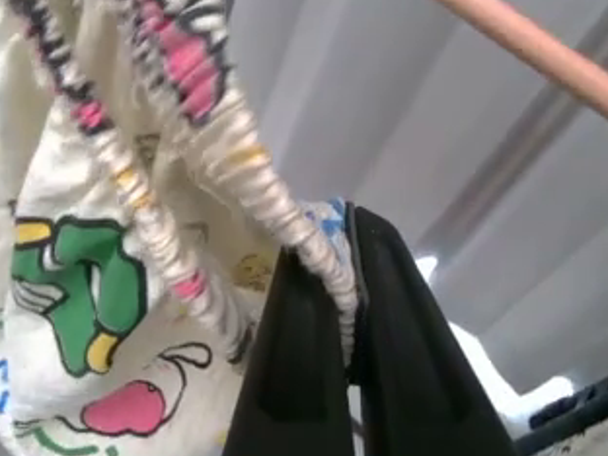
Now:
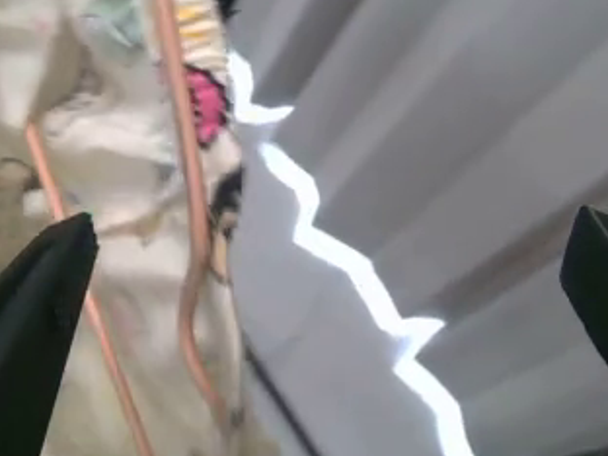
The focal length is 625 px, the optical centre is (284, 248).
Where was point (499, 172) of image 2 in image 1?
[464, 79]
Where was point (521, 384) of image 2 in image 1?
[547, 293]
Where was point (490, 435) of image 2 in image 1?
[528, 358]
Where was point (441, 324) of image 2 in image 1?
[447, 255]
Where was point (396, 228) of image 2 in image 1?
[372, 171]
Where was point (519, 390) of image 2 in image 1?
[547, 300]
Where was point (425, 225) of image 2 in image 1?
[401, 158]
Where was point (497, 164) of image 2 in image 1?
[460, 72]
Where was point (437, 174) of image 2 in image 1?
[399, 101]
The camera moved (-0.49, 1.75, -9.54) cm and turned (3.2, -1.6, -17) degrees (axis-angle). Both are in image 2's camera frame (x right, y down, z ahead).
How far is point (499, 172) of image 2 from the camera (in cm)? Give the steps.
In image 1: (464, 79)
Lens distortion: small
Corrected for the turn = (464, 79) rotated by (-3.2, 1.6, 17) degrees = (517, 176)
Parallax in x = 517 − 499 = 18 px
Pixels from centre = 517 − 284 = 233 px
Depth = (focal length × move right − pixels from centre × move ahead) ÷ parallax = (625 × (-0.49) − 233 × (-9.54)) ÷ 18 = (-306.25 − (-2222.82)) ÷ 18 = 1916.57 ÷ 18 = 106.5 cm
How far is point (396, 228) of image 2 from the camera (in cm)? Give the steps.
In image 1: (372, 171)
Lens distortion: small
Corrected for the turn = (372, 171) rotated by (-3.2, 1.6, 17) degrees = (403, 237)
Parallax in y = 237 − 228 = 9 px, too small to triangulate
Estimated depth ≈ 127.1 cm
